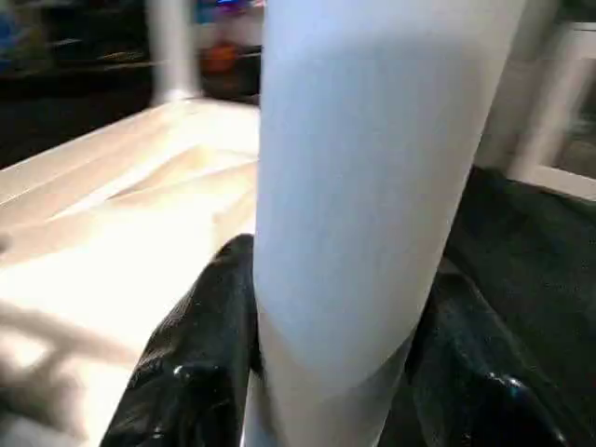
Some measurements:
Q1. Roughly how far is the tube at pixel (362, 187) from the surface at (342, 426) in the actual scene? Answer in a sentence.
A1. The segment joining the tube at pixel (362, 187) and the surface at (342, 426) has a length of 6.1 centimetres.

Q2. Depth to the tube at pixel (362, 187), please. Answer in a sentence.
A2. The camera sees the tube at pixel (362, 187) at a depth of 6.2 centimetres.

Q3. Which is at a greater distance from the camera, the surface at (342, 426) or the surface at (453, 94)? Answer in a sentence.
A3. Of the two, the surface at (342, 426) and the surface at (453, 94), the farther is the surface at (342, 426).

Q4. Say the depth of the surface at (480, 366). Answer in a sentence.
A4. Judging by eye, the surface at (480, 366) is 6.3 centimetres from the camera.

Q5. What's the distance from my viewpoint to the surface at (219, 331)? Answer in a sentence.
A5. The surface at (219, 331) has a depth from the camera of 6.8 centimetres.

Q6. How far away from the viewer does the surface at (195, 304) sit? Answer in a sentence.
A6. The camera sees the surface at (195, 304) at a depth of 7.3 centimetres.

